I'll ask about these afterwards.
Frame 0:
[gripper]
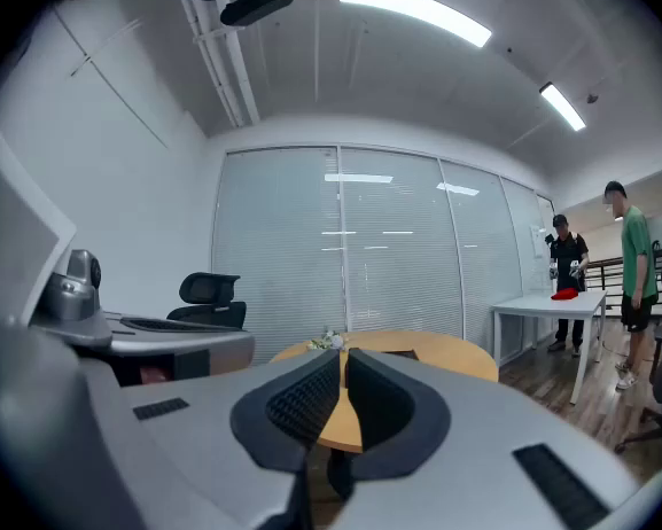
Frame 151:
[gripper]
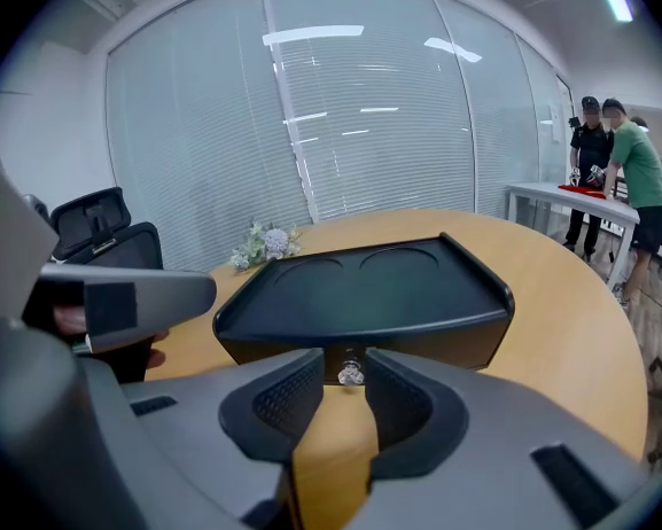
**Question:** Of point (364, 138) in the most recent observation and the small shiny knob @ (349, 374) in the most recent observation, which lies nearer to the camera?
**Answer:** small shiny knob @ (349, 374) in the most recent observation

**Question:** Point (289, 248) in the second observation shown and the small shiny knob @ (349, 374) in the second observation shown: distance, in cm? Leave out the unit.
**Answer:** 39

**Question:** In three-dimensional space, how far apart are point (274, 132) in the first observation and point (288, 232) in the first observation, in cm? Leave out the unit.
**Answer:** 113

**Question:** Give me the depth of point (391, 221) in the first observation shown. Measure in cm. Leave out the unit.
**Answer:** 144

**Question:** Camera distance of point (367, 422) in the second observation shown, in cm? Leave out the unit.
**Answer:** 11

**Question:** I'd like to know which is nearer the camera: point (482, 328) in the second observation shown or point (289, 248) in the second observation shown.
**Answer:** point (482, 328) in the second observation shown

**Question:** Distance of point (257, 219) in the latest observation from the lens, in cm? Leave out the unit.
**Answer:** 84

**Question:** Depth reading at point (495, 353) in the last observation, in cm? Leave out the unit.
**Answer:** 10

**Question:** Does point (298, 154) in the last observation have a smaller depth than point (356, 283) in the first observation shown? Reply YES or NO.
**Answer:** YES

